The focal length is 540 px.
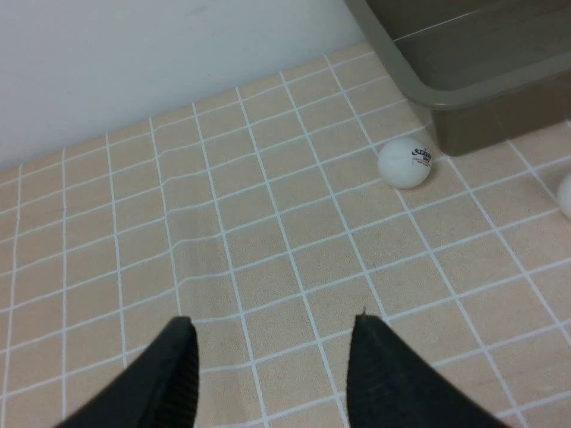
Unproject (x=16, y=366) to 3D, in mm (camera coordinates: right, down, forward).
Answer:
(-204, 116, 399)

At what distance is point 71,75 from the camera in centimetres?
50.7

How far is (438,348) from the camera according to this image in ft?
1.126

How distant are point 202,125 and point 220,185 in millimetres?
87

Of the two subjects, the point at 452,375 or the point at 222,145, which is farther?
the point at 222,145

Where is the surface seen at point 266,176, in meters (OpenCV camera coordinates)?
(-0.016, -0.032, 0.465)

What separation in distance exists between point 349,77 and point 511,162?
177 millimetres

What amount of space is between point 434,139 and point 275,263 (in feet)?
0.531

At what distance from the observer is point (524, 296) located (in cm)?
35.3

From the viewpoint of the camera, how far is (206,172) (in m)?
0.484

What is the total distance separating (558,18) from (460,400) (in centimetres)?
52.0

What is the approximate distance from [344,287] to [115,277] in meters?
0.187

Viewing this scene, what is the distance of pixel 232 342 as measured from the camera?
0.374 m

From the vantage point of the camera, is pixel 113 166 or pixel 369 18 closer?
pixel 369 18

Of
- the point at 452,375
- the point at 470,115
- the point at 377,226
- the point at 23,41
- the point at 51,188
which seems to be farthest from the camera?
the point at 51,188

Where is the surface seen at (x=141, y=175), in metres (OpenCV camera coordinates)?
(-0.135, -0.037, 0.500)

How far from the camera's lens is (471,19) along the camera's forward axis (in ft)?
1.741

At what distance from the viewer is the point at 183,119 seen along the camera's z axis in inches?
21.11

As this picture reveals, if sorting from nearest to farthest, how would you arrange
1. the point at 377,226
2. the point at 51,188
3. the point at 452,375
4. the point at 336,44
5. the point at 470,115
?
the point at 452,375 → the point at 470,115 → the point at 377,226 → the point at 51,188 → the point at 336,44

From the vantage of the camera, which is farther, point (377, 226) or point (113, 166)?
point (113, 166)

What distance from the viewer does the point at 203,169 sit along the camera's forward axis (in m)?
0.487

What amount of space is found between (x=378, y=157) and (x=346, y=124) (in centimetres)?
7.6

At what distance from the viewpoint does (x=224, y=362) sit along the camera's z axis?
1.198ft
